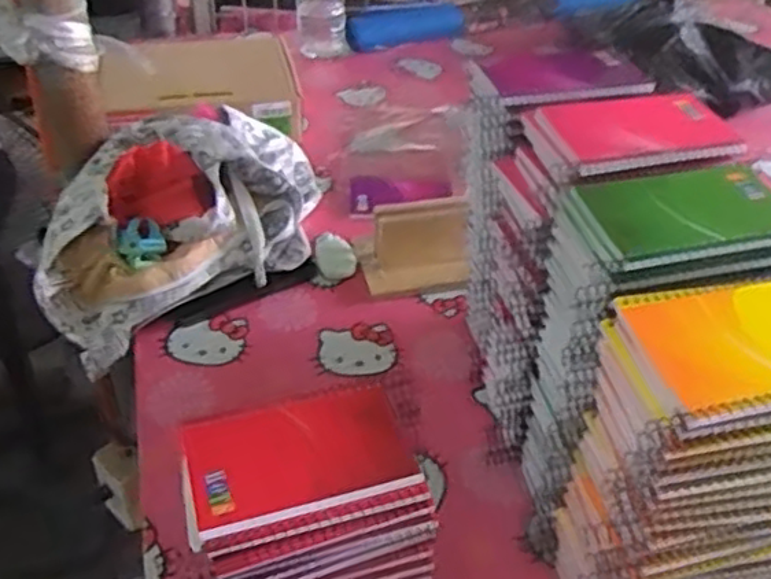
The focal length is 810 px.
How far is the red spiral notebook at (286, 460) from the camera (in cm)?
48.6
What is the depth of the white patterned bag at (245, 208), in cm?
87.4
